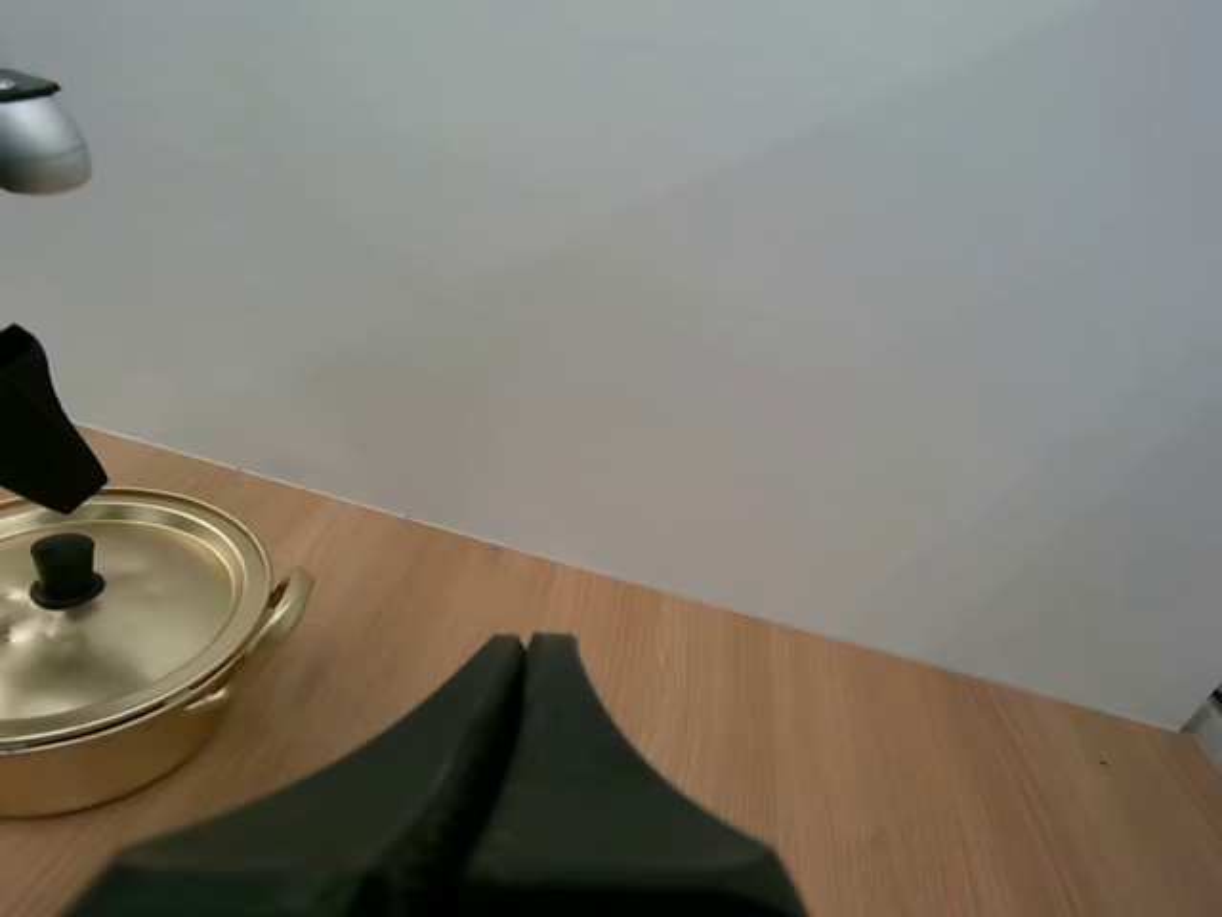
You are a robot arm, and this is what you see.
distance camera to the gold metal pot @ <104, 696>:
30.4 centimeters
